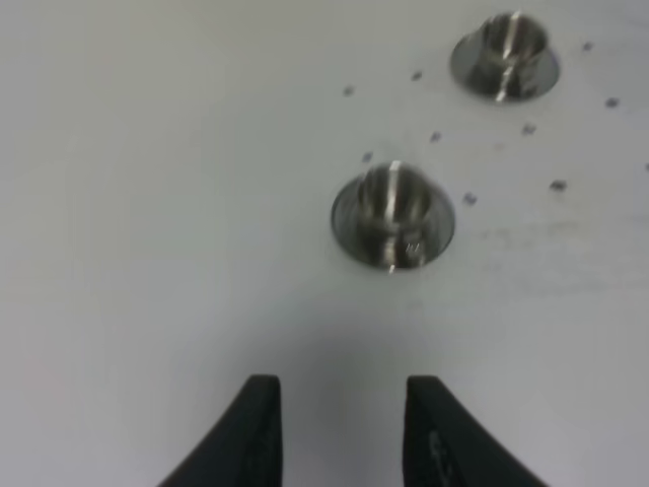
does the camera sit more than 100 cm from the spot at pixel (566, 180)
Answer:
no
